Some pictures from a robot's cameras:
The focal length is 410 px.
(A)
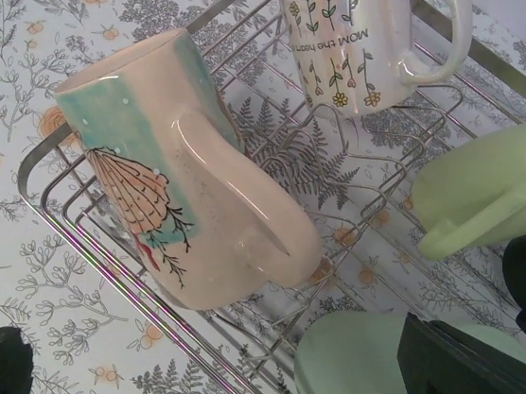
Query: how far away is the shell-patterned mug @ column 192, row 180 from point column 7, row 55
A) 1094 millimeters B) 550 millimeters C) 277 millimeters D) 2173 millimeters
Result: C
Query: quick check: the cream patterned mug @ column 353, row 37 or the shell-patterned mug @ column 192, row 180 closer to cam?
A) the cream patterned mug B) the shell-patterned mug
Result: B
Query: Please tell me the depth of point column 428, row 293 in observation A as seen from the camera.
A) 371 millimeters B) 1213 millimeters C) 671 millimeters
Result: A
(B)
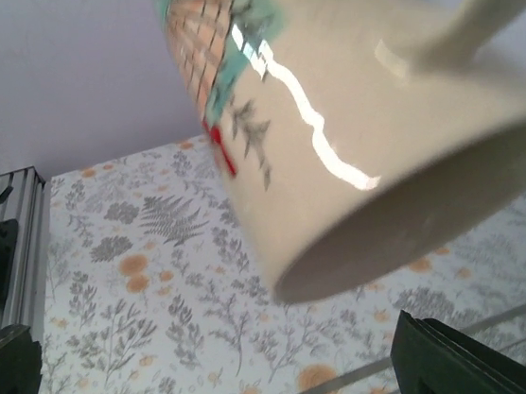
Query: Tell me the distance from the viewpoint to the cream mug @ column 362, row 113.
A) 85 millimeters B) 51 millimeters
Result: A
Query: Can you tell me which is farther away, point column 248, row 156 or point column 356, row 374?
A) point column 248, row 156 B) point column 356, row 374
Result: B
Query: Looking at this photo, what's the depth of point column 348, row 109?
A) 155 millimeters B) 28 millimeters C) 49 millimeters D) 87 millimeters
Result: D
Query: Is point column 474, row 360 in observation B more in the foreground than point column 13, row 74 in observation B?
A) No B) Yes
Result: B
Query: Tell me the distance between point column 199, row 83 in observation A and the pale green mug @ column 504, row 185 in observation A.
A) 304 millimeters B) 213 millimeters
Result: B
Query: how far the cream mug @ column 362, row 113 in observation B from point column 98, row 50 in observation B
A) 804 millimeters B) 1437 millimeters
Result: A
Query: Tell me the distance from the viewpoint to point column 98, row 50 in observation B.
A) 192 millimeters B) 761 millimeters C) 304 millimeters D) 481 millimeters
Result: B
